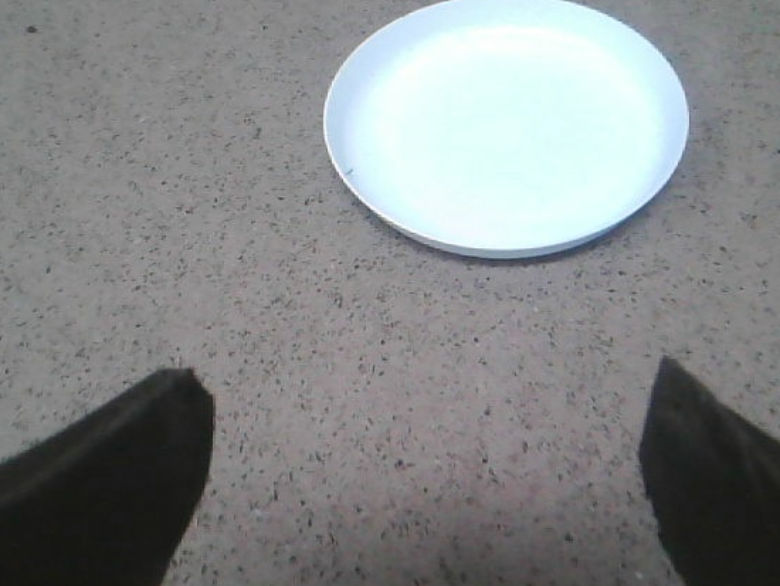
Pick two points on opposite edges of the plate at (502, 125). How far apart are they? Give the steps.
True span ≈ 18.0 cm
Edge pixels: (324, 126), (687, 126)
Span in the image = 687 - 324 = 363 px
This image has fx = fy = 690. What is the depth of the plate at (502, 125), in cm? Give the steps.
Depth = focal length · true span / span in the image = 690 · 18.0 / 363 = 34.2 cm
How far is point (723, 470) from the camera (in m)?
0.086
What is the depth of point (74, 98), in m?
0.409
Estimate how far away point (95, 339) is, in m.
0.313
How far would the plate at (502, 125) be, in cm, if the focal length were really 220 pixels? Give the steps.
Depth = focal length · true span / span in the image = 220 · 18.0 / 363 = 10.9 cm
